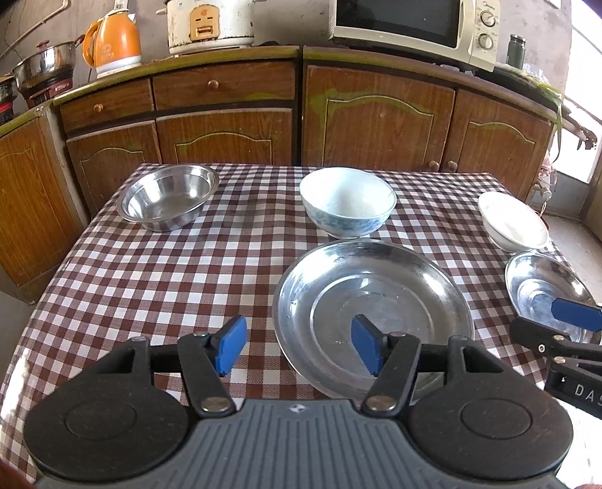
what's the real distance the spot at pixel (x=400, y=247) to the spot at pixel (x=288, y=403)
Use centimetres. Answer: 30.9
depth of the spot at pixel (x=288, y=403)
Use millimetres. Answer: 60
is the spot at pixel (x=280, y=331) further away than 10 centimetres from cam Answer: Yes
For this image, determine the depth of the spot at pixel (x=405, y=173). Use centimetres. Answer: 58.5
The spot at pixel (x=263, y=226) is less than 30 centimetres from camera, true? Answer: No
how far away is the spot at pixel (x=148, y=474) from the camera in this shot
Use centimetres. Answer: 3.5
